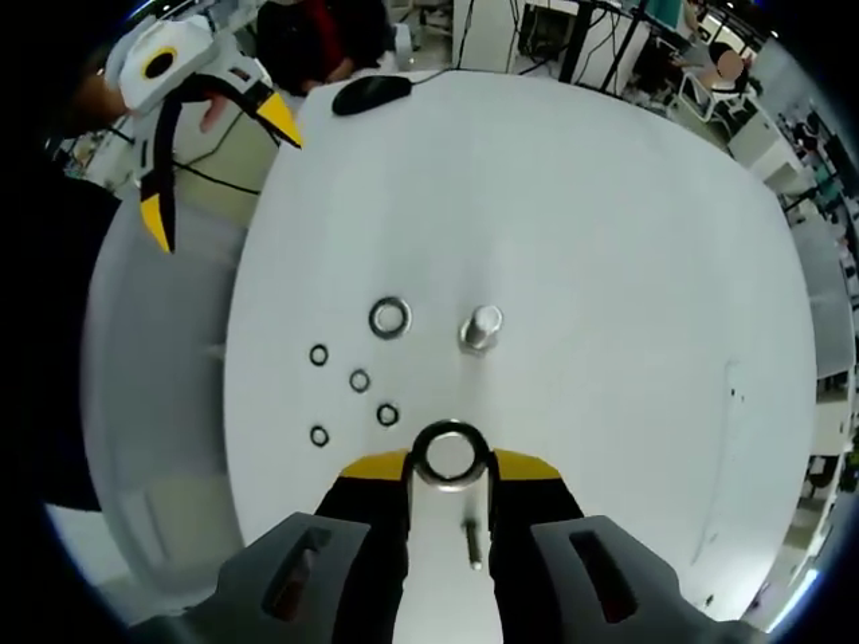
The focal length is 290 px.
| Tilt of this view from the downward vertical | 12° |
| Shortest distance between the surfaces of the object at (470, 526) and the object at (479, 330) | 13.8 cm |
